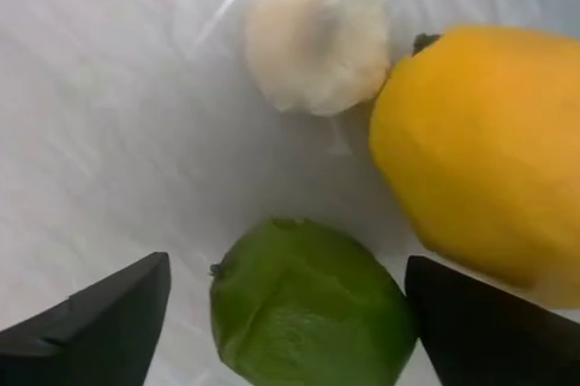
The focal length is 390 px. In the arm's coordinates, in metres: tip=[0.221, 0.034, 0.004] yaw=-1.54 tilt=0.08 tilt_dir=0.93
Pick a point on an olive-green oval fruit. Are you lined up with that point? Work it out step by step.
Olive-green oval fruit: at (314, 318)
Going straight down, the gripper lands at: (292, 266)
Gap right in the image ≈ 0.004 m
Gap up in the image ≈ 0.001 m
Image right, in the arm's axes = (cos(yaw), sin(yaw)) = (cos(-1.54), sin(-1.54)) = (0.031, -1.000)
Image up, in the arm's axes = (-sin(yaw), cos(yaw)) = (1.000, 0.031)
Move = gap right × image right + gap up × image up = 0.004 × (0.031, -1.000) + 0.001 × (1.000, 0.031) = (0.001, -0.004) m
Target = tip + move = (0.221, 0.034) + (0.001, -0.004) = (0.222, 0.030) m
Length of the move = √(0.001² + (-0.004)²) = 0.004 m
Lined up (within 0.02 m)? 0.004 < 0.02, so yes
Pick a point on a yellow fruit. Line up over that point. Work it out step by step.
Yellow fruit: at (506, 120)
Going straight down, the gripper lands at: (292, 266)
Gap right in the image ≈ 0.032 m
Gap up in the image ≈ 0.044 m
Image right, in the arm's axes = (cos(yaw), sin(yaw)) = (cos(-1.54), sin(-1.54)) = (0.031, -1.000)
Image up, in the arm's axes = (-sin(yaw), cos(yaw)) = (1.000, 0.031)
Move = gap right × image right + gap up × image up = 0.032 × (0.031, -1.000) + 0.044 × (1.000, 0.031) = (0.045, -0.031) m
Target = tip + move = (0.221, 0.034) + (0.045, -0.031) = (0.266, 0.003) m
Length of the move = √(0.045² + (-0.031)²) = 0.055 m
Lined up to begin with (within 0.02 m)? 0.055 ≥ 0.02, so no
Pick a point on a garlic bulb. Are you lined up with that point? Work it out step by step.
Garlic bulb: at (316, 23)
Going straight down, the gripper lands at: (292, 266)
Gap right in the image ≈ 0.003 m
Gap up in the image ≈ 0.062 m
Image right, in the arm's axes = (cos(yaw), sin(yaw)) = (cos(-1.54), sin(-1.54)) = (0.031, -1.000)
Image up, in the arm's axes = (-sin(yaw), cos(yaw)) = (1.000, 0.031)
Move = gap right × image right + gap up × image up = 0.003 × (0.031, -1.000) + 0.062 × (1.000, 0.031) = (0.062, -0.001) m
Target = tip + move = (0.221, 0.034) + (0.062, -0.001) = (0.283, 0.033) m
Length of the move = √(0.062² + (-0.001)²) = 0.062 m
Lined up (within 0.02 m)? 0.062 ≥ 0.02, so no
